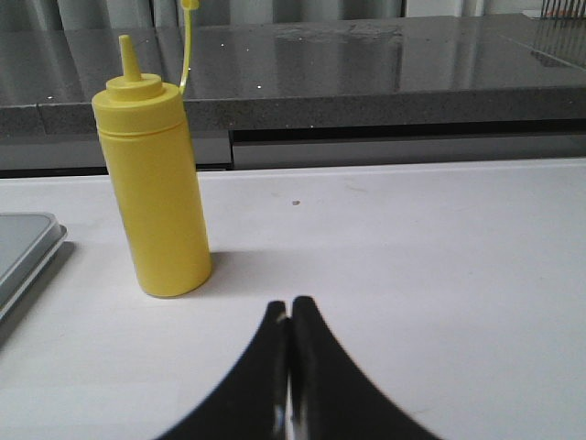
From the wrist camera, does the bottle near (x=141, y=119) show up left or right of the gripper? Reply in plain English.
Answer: My answer: left.
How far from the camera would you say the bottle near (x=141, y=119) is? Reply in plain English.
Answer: The bottle near (x=141, y=119) sits about 30.0 cm away.
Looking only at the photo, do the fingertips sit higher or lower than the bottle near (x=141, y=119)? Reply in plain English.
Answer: The fingertips are lower in the photo.
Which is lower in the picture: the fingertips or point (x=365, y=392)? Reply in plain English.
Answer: Point (x=365, y=392) is lower in the picture.
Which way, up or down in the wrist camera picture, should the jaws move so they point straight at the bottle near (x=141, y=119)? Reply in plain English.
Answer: It has to go up to point at the bottle near (x=141, y=119).
